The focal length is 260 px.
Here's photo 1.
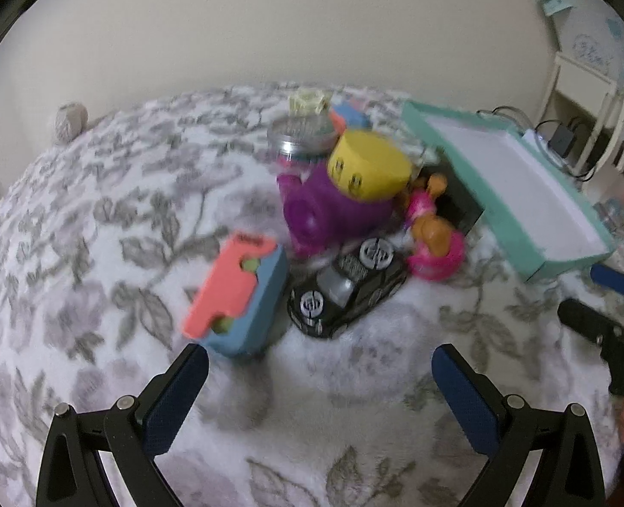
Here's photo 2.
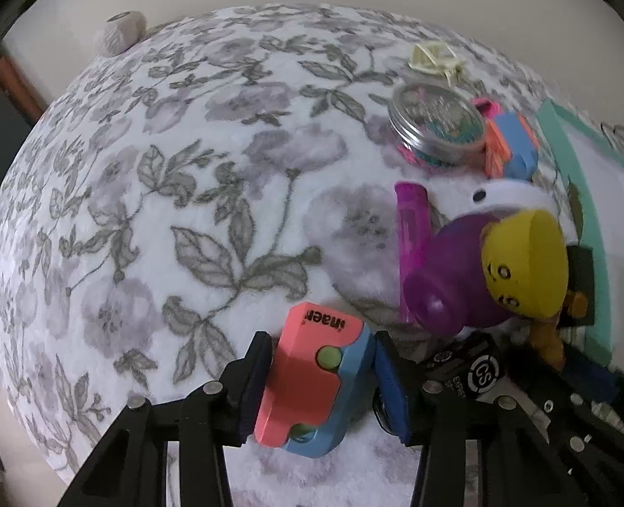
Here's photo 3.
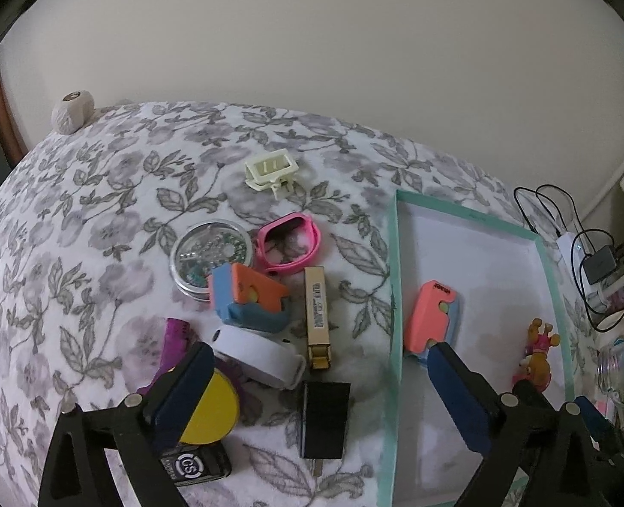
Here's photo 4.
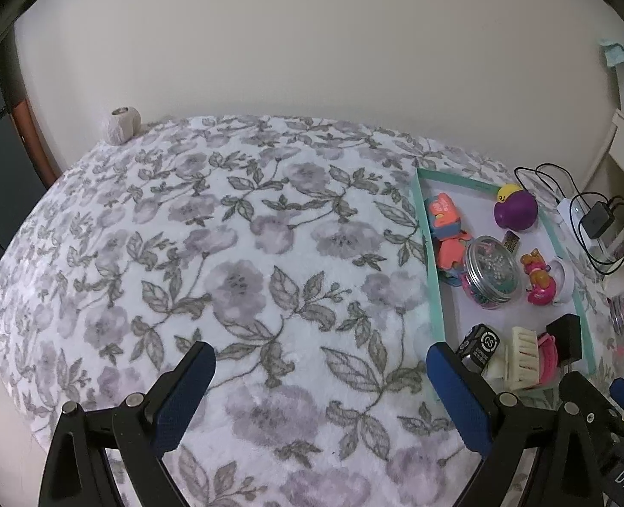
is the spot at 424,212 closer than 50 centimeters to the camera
yes
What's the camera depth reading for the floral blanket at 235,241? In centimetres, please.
28.4 centimeters or so.
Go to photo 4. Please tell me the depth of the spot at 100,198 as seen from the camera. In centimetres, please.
Estimated at 35.7 centimeters.
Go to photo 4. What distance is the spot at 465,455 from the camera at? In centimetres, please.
About 14.3 centimeters from the camera.
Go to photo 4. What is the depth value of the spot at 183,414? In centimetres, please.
About 7.2 centimeters from the camera.
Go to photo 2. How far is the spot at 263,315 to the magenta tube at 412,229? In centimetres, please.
About 8.9 centimeters, straight-line.
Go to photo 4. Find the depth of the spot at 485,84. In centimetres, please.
Looks like 34.5 centimeters.
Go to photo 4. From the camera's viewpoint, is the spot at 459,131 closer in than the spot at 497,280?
no
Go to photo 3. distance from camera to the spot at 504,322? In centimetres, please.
Around 21.0 centimeters.
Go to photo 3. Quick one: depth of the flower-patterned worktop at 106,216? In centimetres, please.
The depth is 23.6 centimeters.
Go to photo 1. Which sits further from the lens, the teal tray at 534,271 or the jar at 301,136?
The jar is deeper.
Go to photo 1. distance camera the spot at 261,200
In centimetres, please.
Looks like 19.7 centimeters.
